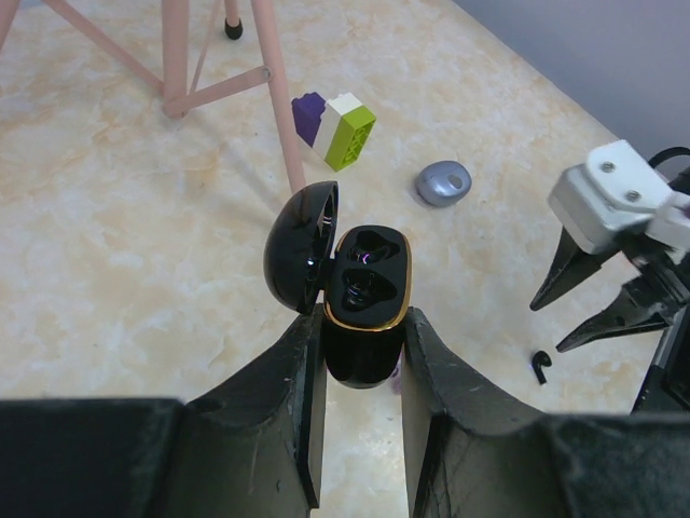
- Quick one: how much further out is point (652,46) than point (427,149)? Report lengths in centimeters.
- 10.2cm
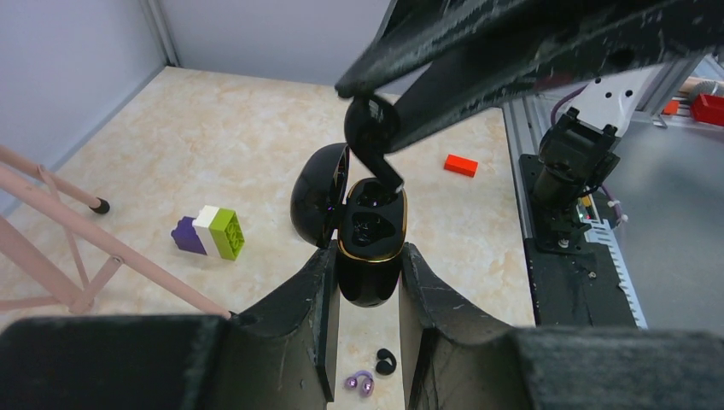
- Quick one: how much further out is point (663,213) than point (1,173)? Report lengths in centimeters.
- 31.6cm
